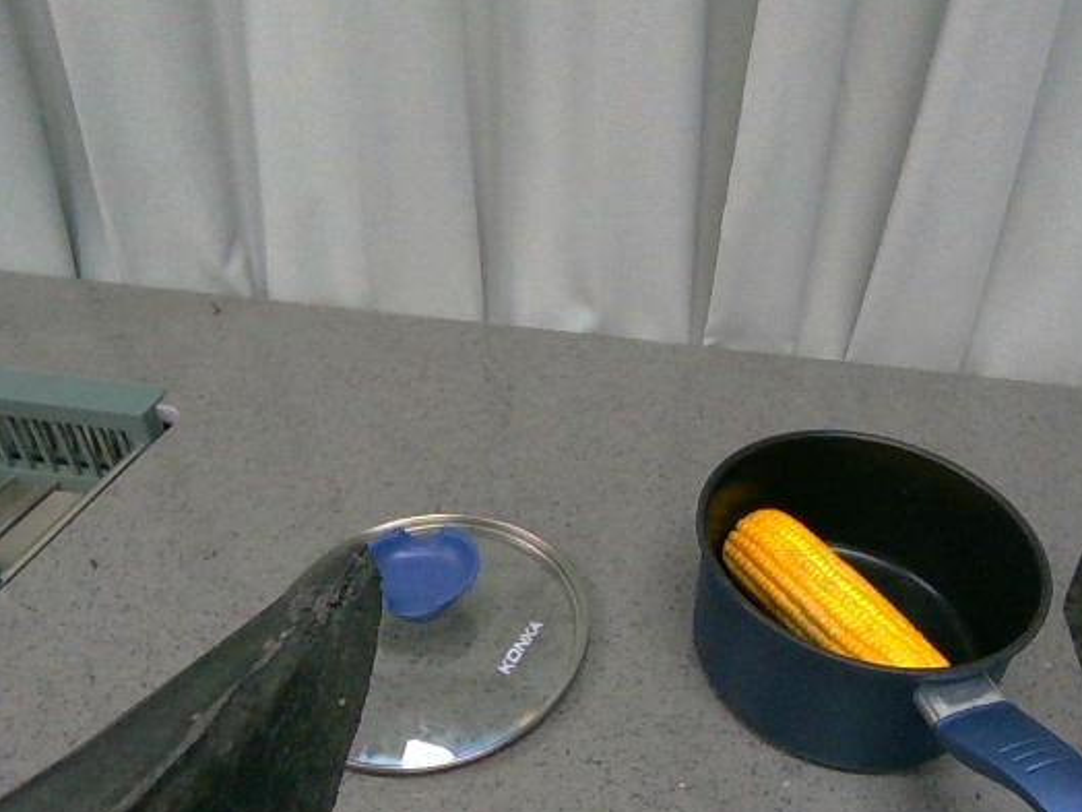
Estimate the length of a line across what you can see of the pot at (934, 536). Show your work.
Real size ~ 14.5 cm
Opposite edges: (896, 770), (1017, 512)
Size in the image = sqrt((1017 - 896)**2 + (770 - 512)**2) = 285 px
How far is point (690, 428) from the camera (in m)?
0.620
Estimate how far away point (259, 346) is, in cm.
68.0
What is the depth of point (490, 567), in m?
0.485
